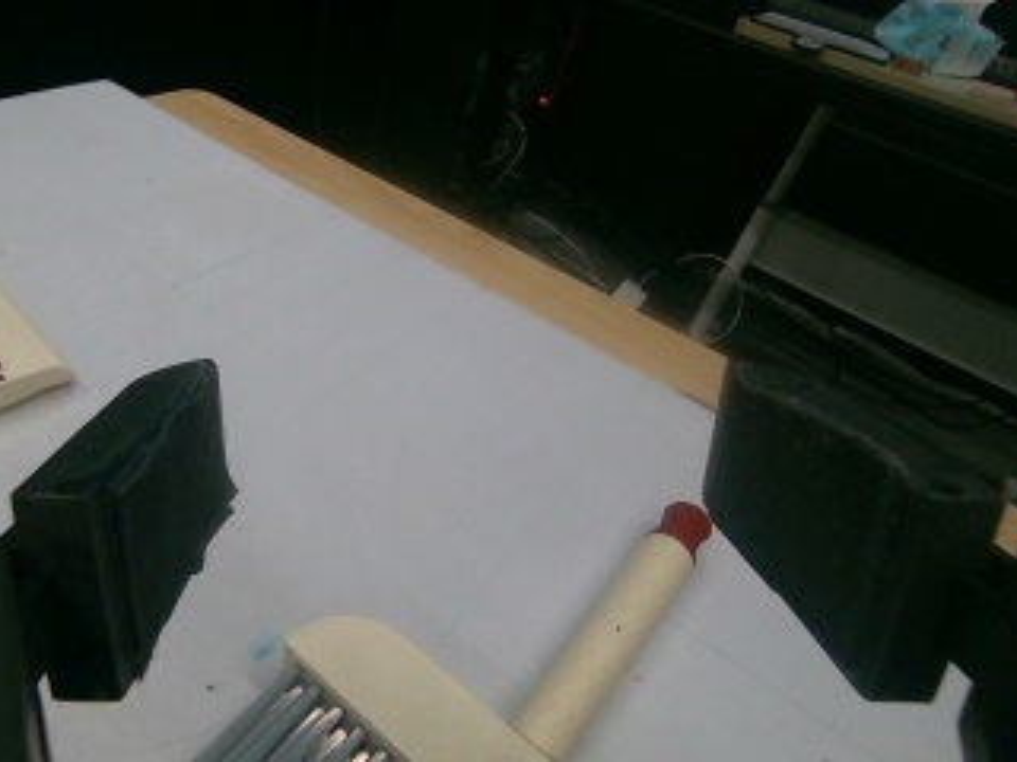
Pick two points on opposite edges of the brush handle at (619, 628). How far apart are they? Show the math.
True span ≈ 2.0 cm
Endpoints: (594, 611), (640, 643)
Span in pixels = sqrt((640 - 594)^2 + (643 - 611)^2) = 56 px
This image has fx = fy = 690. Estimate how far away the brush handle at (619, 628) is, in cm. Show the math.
Depth = focal length * true span / span in pixels = 690 * 2.0 / 56 = 24.6 cm
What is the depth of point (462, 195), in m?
1.776
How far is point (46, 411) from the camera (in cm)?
30.6
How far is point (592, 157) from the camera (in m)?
1.812
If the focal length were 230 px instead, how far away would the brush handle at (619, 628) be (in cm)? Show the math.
Depth = focal length * true span / span in pixels = 230 * 2.0 / 56 = 8.2 cm
